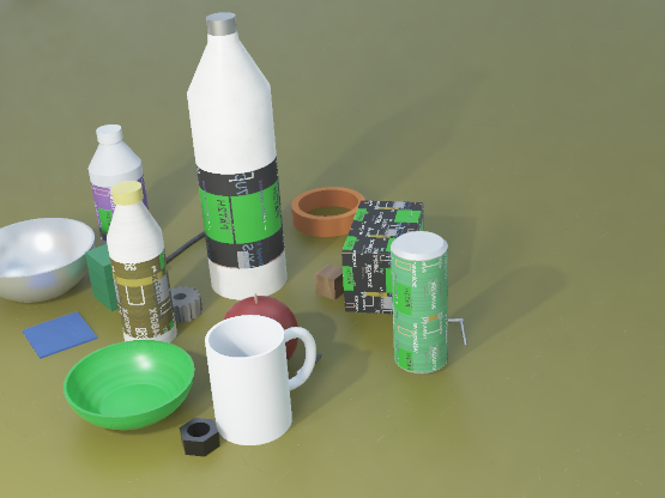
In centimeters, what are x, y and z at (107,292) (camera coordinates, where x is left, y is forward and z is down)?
(25.0, 112.3, 4.9)

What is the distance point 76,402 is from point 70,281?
22.0 cm

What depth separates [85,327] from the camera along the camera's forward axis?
1.102m

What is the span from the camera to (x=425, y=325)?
0.969 metres

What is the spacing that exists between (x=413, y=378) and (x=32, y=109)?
1011 millimetres

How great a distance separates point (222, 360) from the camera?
0.880 meters

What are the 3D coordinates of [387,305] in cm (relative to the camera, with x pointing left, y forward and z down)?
(-5.9, 109.3, 6.1)

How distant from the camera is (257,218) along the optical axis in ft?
3.597

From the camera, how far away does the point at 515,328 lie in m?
1.062

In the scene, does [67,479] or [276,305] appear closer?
[67,479]

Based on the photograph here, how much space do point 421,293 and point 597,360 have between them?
19.5cm

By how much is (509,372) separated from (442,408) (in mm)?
87

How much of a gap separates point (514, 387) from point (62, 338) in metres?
0.475

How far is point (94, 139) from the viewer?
1.590 meters

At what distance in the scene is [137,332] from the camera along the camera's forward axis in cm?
105.1

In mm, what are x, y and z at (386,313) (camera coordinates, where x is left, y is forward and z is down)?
(-58, 1098, 69)

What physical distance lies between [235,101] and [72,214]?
0.425m

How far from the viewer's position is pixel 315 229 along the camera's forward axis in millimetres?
1259

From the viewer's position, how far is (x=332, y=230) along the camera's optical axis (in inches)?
49.48
